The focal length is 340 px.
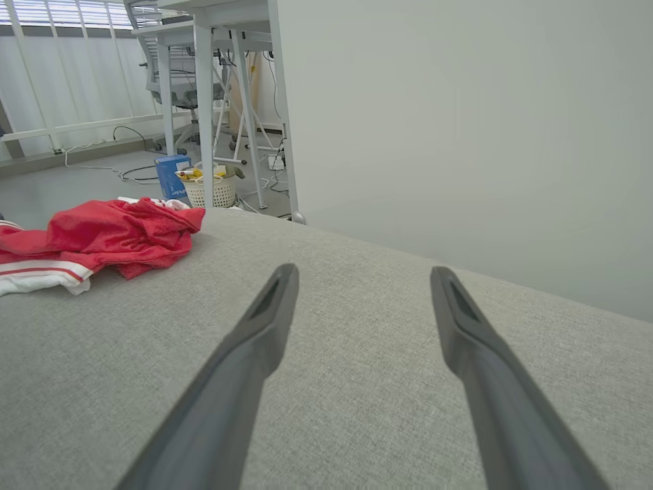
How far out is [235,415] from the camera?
0.068 meters

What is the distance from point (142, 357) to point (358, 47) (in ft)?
1.822

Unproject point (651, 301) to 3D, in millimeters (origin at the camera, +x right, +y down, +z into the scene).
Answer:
(449, 78, 416)

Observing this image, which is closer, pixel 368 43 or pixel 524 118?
pixel 524 118

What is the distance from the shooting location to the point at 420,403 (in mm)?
204

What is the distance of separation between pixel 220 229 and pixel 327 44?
393 millimetres

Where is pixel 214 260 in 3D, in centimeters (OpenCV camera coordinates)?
(-12.7, 1.8, 39.1)

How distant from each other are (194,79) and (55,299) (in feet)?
7.653

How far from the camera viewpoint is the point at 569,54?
1.246 ft

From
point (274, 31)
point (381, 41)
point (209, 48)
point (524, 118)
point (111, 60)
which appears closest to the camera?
point (524, 118)

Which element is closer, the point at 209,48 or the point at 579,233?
the point at 579,233

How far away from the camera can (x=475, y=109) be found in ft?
1.567

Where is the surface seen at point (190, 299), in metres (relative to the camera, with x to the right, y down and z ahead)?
(-0.128, 0.052, 0.323)

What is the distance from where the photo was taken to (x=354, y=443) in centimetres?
18.6

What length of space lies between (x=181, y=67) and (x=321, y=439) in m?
2.489

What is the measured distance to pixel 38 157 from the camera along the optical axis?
2477 mm

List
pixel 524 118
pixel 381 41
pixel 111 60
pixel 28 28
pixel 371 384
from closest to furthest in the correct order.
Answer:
pixel 371 384 < pixel 524 118 < pixel 381 41 < pixel 28 28 < pixel 111 60

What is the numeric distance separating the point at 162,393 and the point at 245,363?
0.637ft

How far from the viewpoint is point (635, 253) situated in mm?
411

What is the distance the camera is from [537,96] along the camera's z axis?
0.420 m

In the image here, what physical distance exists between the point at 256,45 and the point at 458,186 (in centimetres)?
130.6

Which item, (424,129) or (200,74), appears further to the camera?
(200,74)

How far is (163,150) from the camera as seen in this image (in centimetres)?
290.3
